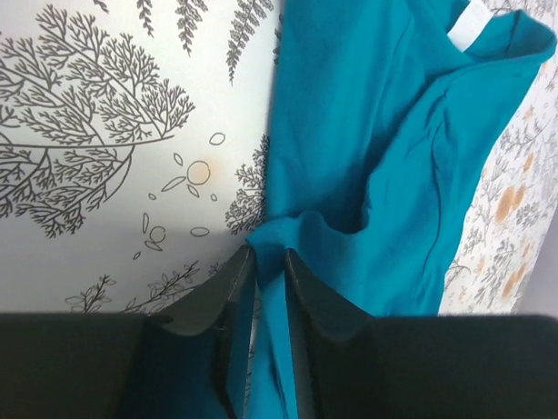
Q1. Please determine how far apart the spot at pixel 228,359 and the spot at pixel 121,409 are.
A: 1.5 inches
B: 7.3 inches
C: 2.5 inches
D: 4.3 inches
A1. A

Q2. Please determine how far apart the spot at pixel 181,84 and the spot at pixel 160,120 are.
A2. 0.5 inches

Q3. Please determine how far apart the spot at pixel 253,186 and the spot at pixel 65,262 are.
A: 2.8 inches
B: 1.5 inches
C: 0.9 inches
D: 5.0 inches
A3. A

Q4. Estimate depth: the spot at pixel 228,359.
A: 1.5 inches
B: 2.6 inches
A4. B

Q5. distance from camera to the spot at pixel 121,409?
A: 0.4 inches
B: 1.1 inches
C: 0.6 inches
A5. B

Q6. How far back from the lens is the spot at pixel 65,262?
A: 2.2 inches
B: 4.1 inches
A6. B

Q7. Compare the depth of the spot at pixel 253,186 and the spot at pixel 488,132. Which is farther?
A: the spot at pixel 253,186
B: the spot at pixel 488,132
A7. B

